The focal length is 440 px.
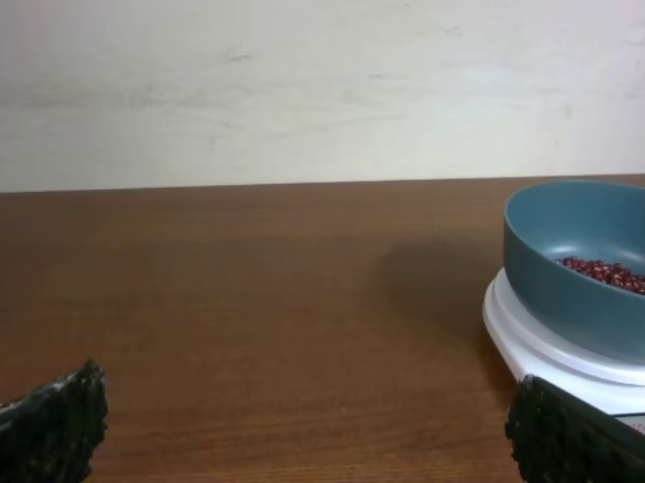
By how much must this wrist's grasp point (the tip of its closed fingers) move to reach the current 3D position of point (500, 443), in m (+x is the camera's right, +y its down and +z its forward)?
(0.113, 0.092, 0.176)

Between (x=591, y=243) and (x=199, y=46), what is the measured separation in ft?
1.555

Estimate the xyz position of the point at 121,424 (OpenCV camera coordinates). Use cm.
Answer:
(-13.1, 12.0, 28.0)

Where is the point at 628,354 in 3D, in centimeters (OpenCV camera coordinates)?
(18.4, 6.8, 26.3)

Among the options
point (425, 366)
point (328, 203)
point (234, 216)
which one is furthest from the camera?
point (328, 203)

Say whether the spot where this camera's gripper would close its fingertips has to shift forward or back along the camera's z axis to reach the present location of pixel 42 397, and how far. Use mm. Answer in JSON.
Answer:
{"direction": "back", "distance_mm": 20}

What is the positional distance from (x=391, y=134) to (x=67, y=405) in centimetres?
56.7

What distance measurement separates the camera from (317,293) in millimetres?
403

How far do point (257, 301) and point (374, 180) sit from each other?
0.310 meters

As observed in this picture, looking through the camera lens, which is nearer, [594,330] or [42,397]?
[42,397]

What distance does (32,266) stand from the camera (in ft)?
1.438

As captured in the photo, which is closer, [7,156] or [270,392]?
[270,392]

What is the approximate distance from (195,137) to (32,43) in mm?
212

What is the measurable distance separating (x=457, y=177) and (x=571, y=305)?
1.317 ft

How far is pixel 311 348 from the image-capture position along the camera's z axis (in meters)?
0.343

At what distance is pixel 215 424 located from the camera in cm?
28.1

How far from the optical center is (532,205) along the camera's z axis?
1.164 ft

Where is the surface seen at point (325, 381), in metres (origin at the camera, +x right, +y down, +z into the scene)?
(0.002, 0.101, 0.313)

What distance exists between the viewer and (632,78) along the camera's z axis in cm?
58.6

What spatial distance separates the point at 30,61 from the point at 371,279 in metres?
0.485

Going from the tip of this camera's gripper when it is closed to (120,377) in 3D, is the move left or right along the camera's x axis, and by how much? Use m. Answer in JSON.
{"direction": "left", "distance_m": 0.145}

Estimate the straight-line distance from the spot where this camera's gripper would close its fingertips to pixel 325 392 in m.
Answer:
0.222

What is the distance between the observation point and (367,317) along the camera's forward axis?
14.71 inches

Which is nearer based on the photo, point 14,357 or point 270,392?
point 270,392

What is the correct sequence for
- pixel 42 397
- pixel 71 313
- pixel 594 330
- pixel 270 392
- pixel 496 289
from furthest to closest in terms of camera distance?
pixel 71 313, pixel 496 289, pixel 270 392, pixel 594 330, pixel 42 397

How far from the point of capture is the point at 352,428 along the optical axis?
0.280 meters

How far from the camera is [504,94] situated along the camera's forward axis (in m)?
0.584
